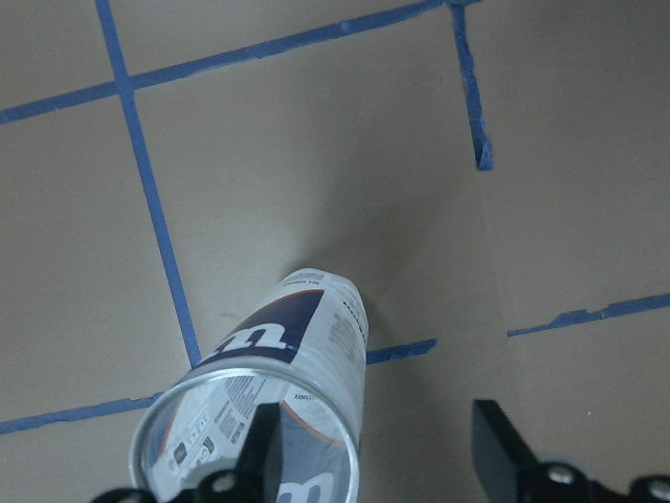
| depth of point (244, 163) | 35.9 centimeters |
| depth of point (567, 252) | 35.3 centimeters |
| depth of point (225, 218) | 36.6 centimeters |
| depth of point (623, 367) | 36.2 centimeters |
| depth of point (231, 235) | 36.7 centimeters |
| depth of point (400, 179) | 35.3 centimeters |
